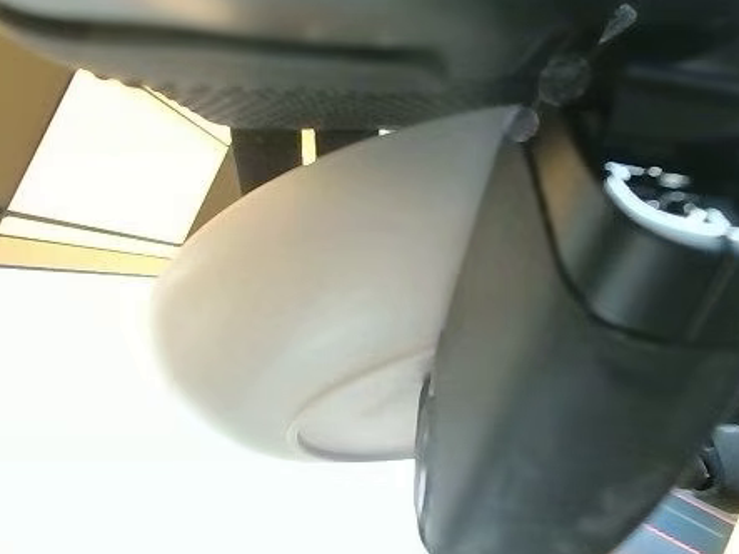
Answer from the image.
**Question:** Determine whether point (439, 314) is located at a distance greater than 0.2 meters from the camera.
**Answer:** No

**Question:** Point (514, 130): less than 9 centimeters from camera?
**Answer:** Yes

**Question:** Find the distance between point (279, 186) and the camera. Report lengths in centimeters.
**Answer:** 8.3 centimeters

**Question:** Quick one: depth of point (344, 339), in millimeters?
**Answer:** 90 millimeters

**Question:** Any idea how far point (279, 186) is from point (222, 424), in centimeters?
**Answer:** 6.0 centimeters

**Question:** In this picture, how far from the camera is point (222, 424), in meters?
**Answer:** 0.115 meters

